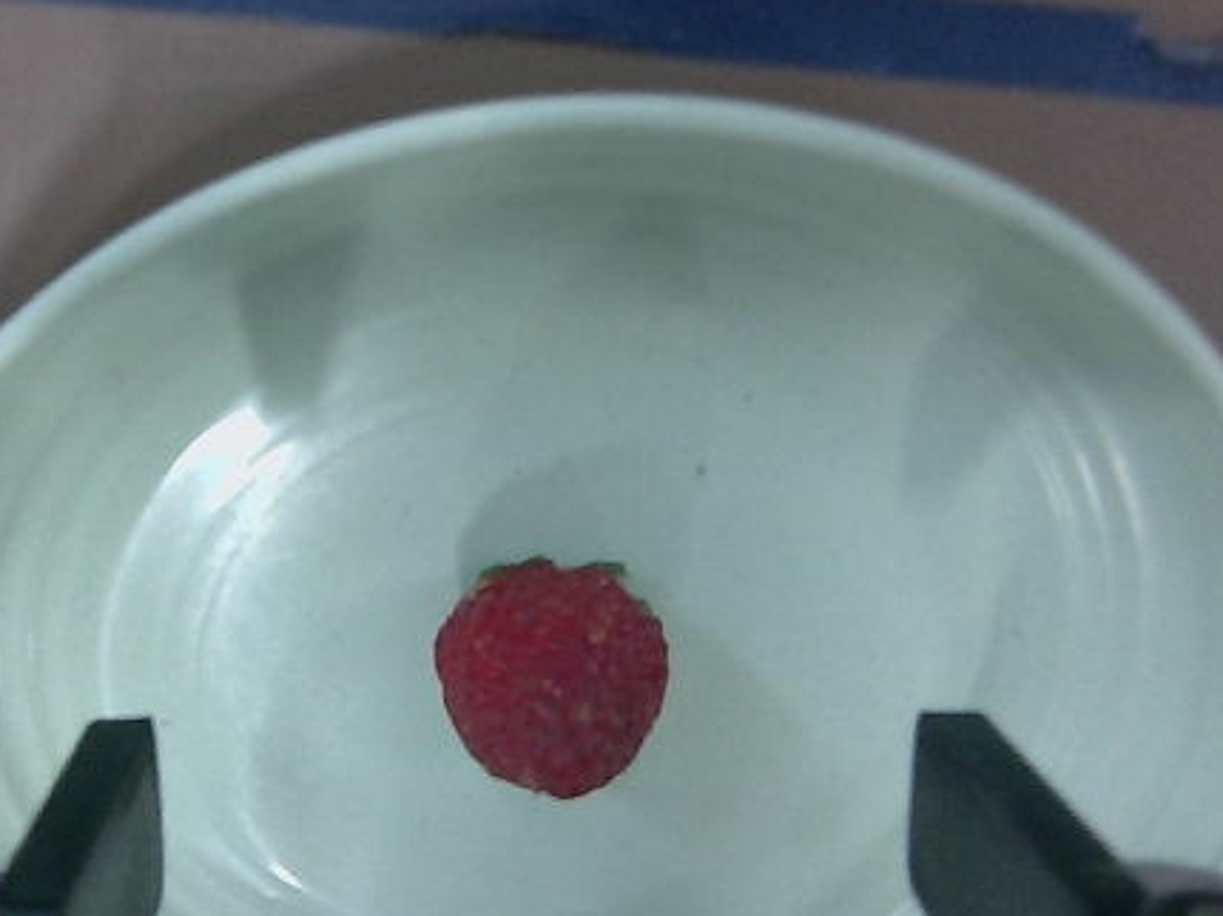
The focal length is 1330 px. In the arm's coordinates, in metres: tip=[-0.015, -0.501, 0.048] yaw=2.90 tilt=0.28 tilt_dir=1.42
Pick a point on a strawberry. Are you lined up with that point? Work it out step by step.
Strawberry: pixel (550, 658)
Spot straight below the gripper: (528, 698)
Error right in the image: about 0.003 m
Error up in the image: about 0.005 m
Image right, in the arm's axes = (cos(yaw), sin(yaw)) = (cos(2.90), sin(2.90)) = (-0.971, 0.239)
Image up, in the arm's axes = (-sin(yaw), cos(yaw)) = (-0.239, -0.971)
Move = error right * image right + error up * image up = 0.003 * (-0.971, 0.239) + 0.005 * (-0.239, -0.971) = (-0.004, -0.004) m
New position = tip + move = (-0.015, -0.501) + (-0.004, -0.004) = (-0.019, -0.505) m
Distance to move = sqrt((-0.004)^2 + (-0.004)^2) = 0.006 m
Lined up (within 0.02 m)? 0.006 < 0.02, so yes
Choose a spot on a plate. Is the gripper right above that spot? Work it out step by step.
Plate: pixel (905, 450)
Spot straight below the gripper: (528, 698)
Error right in the image: about 0.051 m
Error up in the image: about 0.023 m
Image right, in the arm's axes = (cos(yaw), sin(yaw)) = (cos(2.90), sin(2.90)) = (-0.971, 0.239)
Image up, in the arm's axes = (-sin(yaw), cos(yaw)) = (-0.239, -0.971)
Move = error right * image right + error up * image up = 0.051 * (-0.971, 0.239) + 0.023 * (-0.239, -0.971) = (-0.055, -0.010) m
New position = tip + move = (-0.015, -0.501) + (-0.055, -0.010) = (-0.070, -0.511) m
Distance to move = sqrt((-0.055)^2 + (-0.010)^2) = 0.056 m
Lined up (within 0.02 m)? 0.056 >= 0.02, so no
